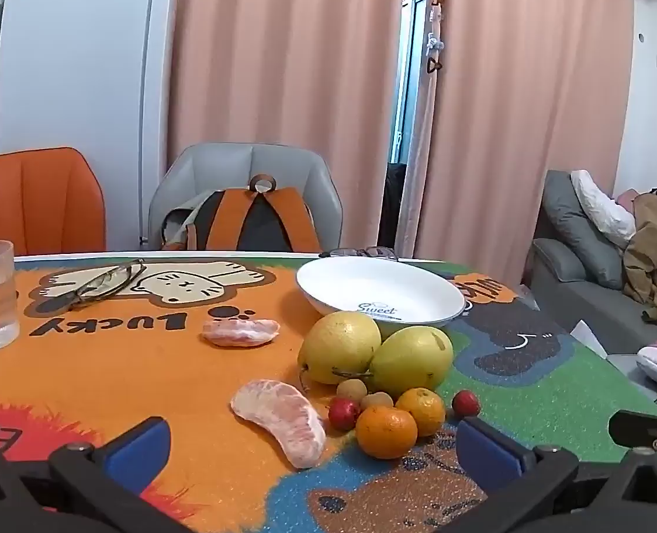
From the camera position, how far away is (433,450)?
0.980 feet

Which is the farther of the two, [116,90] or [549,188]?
[549,188]

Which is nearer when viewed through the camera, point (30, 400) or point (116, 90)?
point (30, 400)

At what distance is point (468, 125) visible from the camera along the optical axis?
1809mm

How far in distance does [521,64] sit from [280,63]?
3.719 feet

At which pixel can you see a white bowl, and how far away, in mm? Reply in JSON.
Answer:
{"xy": [381, 292], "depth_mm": 566}

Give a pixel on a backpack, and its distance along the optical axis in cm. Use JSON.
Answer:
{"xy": [249, 219], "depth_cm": 94.9}

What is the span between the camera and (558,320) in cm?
190.3

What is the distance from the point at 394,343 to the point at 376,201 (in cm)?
151.8

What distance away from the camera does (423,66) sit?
1.677 meters

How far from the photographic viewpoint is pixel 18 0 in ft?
2.761

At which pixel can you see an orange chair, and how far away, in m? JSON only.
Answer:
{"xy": [24, 202], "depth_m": 0.953}

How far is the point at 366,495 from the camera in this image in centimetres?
25.1

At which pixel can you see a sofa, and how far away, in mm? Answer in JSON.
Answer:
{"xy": [612, 278], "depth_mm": 1824}

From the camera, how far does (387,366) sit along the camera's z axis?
1.112 ft

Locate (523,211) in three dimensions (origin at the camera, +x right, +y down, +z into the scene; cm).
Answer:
(99.9, -30.5, 207.3)

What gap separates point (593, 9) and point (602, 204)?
1142 mm

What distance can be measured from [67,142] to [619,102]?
9.017 feet

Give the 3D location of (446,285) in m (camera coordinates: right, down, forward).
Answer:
(0.151, 0.023, 0.544)

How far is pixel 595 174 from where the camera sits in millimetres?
2208

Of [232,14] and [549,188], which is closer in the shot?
[232,14]
